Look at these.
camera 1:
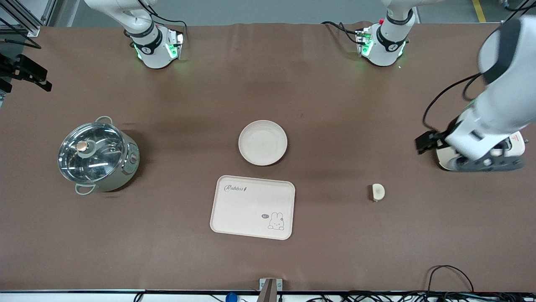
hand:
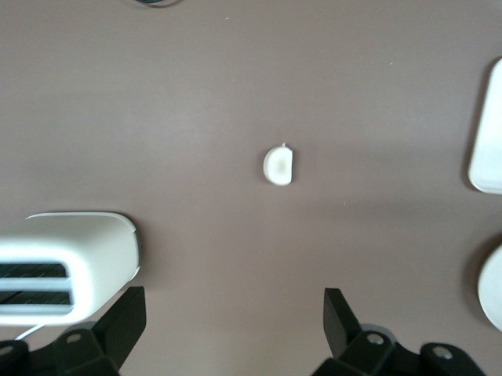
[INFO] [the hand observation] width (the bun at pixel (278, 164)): 0.049 m.
